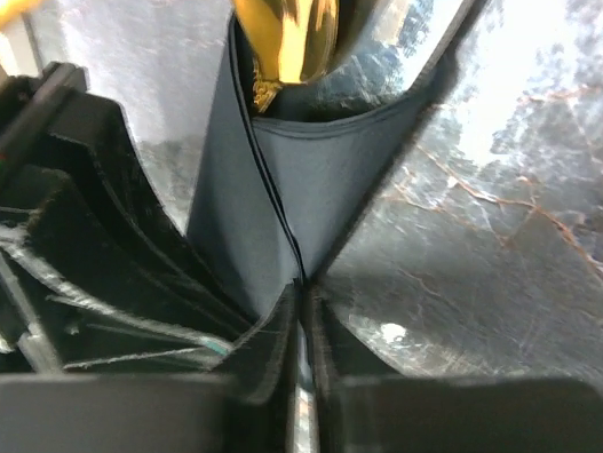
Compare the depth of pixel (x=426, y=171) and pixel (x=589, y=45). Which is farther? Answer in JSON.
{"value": "pixel (x=426, y=171)"}

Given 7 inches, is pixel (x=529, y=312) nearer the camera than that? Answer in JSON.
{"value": true}

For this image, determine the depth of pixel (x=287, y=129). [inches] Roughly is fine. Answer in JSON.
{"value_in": 5}

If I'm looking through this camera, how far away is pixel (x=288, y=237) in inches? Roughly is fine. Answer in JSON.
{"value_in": 5}

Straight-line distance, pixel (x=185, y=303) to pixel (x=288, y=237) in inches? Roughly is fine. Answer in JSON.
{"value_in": 2}

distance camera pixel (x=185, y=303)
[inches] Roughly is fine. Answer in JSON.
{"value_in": 6}

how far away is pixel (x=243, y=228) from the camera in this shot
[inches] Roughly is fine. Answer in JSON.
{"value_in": 6}

